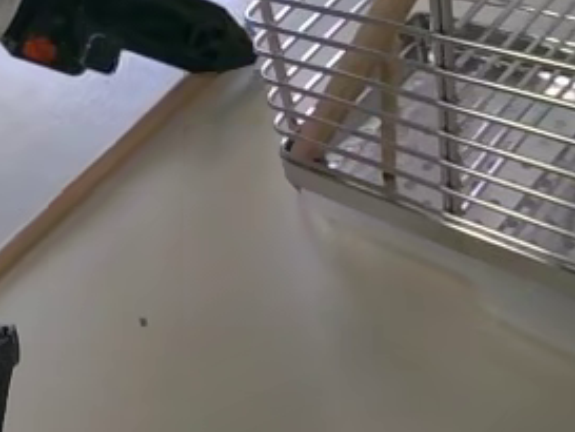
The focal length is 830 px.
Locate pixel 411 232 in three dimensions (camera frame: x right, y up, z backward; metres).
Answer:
(0.039, -0.006, -0.277)

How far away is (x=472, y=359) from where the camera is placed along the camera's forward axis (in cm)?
24.6

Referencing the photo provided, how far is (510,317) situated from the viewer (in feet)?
0.83

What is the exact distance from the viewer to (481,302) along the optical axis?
0.26 meters

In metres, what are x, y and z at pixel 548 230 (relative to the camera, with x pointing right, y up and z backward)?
(0.079, -0.005, -0.268)

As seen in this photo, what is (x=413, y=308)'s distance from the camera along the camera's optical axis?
26.3 centimetres

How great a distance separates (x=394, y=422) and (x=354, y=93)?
0.10m

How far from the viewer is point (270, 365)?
0.842ft

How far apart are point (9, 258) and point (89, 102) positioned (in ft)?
0.31

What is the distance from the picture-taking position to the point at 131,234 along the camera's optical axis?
1.007 ft

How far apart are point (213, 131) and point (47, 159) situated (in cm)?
7.3

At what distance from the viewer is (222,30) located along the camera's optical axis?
34.3 cm

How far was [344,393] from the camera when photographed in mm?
245

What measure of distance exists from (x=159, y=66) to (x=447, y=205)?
174mm

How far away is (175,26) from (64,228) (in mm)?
90

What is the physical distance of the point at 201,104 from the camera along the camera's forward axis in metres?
0.35

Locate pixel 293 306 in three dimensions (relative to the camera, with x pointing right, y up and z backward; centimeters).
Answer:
(0.2, -3.0, -27.2)

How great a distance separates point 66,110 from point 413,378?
20.8 cm
